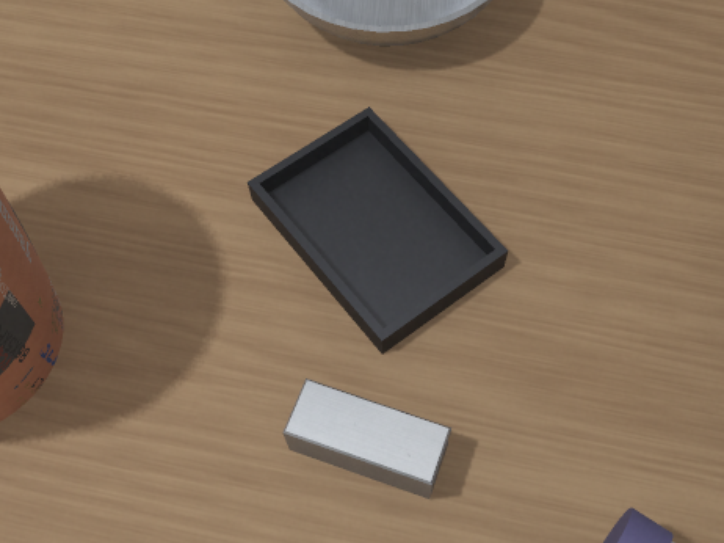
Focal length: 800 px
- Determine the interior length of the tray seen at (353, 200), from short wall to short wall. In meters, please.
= 0.08
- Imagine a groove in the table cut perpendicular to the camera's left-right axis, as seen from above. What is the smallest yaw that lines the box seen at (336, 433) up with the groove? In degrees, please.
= 66
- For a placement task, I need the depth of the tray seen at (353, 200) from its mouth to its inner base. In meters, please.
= 0.01
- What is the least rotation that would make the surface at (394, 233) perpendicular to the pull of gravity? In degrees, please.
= 0
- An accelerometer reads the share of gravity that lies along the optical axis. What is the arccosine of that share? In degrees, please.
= 29
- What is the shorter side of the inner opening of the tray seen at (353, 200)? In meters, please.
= 0.05
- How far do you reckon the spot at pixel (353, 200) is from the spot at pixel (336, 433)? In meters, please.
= 0.11
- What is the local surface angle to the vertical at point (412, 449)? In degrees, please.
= 90
